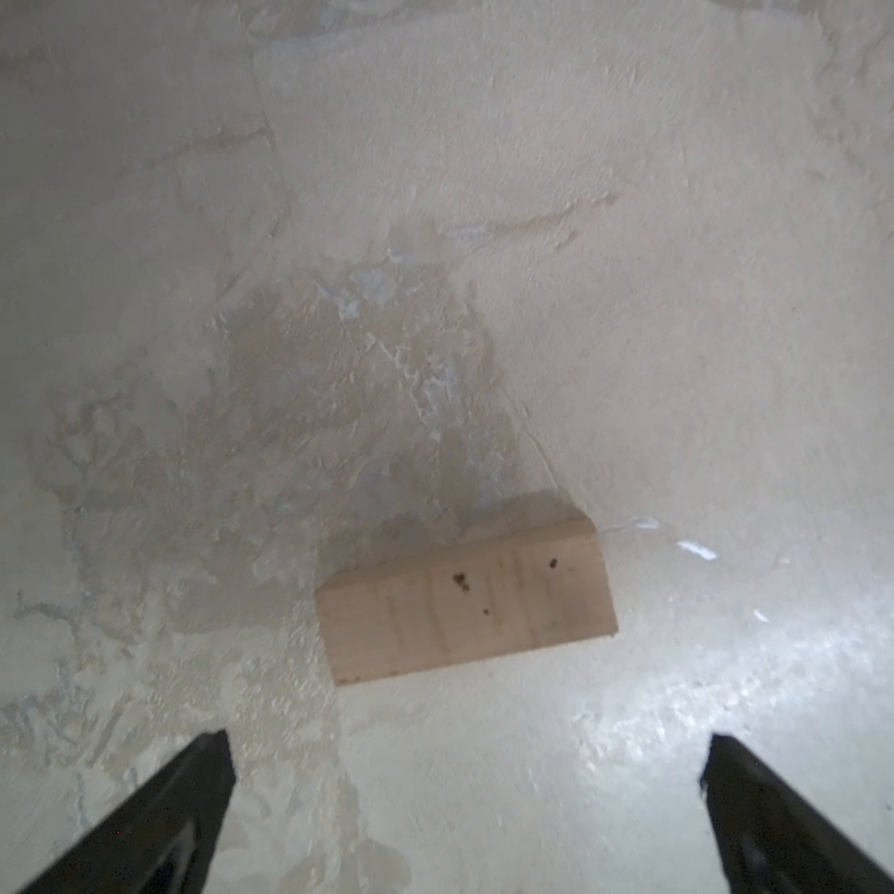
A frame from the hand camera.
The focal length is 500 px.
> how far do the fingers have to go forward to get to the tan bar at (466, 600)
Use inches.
approximately 1.3 in
